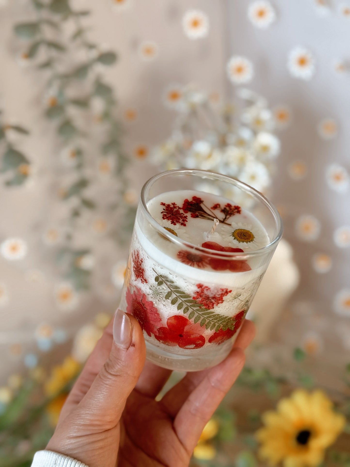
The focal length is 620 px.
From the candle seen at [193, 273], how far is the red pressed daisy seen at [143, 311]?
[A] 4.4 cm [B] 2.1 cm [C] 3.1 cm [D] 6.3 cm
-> [A]
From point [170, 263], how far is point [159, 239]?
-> 1.2 cm
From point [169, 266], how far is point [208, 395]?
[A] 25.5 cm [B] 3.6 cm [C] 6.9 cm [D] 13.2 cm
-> [D]
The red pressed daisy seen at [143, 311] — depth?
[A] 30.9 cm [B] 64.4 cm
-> [A]
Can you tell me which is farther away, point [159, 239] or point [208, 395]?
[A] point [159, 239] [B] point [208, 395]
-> [B]
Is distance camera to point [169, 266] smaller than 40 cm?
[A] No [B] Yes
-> [B]
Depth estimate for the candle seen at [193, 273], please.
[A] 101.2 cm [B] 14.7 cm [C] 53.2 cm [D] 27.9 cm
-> [D]
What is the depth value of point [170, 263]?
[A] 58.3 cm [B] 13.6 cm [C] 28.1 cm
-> [C]
